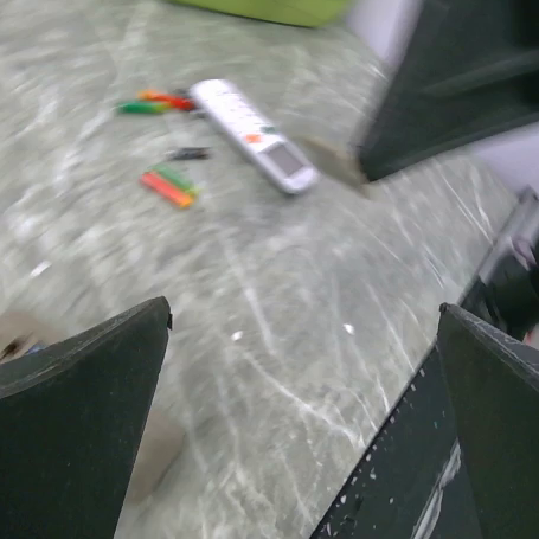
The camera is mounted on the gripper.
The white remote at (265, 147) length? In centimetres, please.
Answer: 14.7
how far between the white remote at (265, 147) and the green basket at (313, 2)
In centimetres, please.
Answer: 27.1
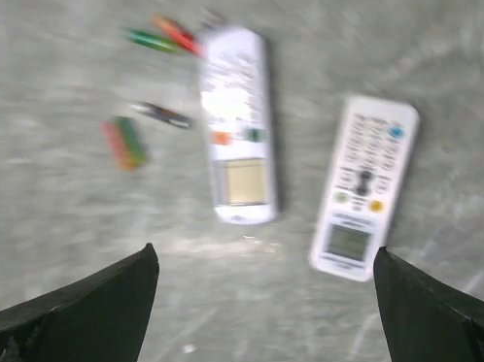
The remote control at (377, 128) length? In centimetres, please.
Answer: 13.0
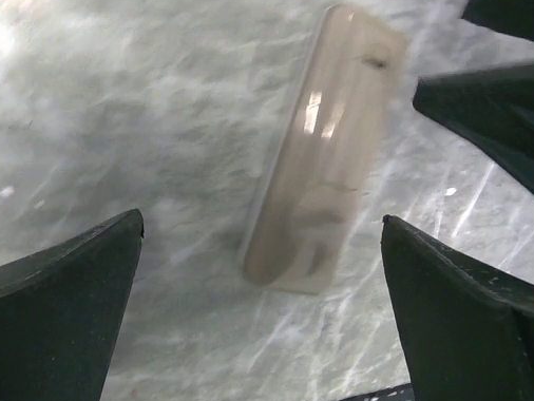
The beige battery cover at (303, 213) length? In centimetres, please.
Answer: 12.7
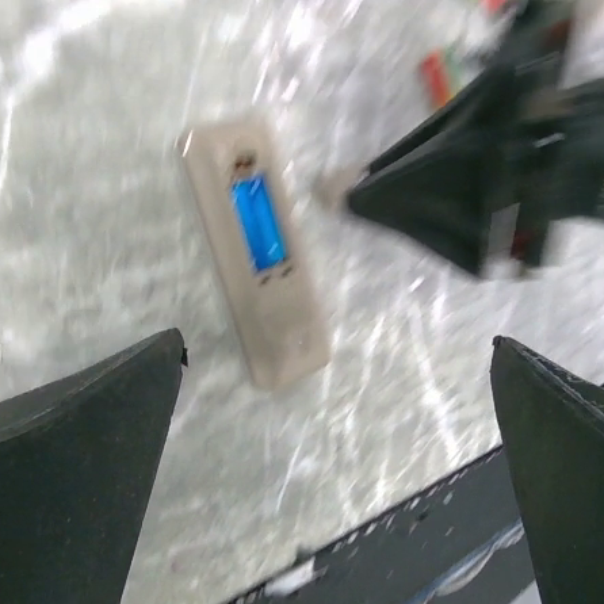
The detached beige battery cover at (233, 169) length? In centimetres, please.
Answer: 13.1
